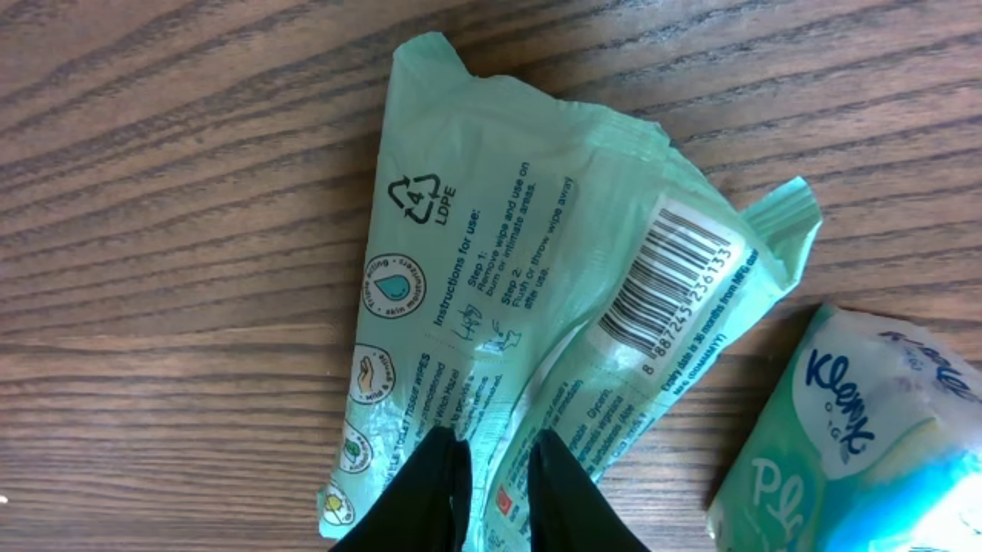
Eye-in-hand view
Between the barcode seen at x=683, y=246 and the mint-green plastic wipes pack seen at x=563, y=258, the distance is 0.8 in.
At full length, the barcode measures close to 1.0 in.
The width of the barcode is 0.5 in.
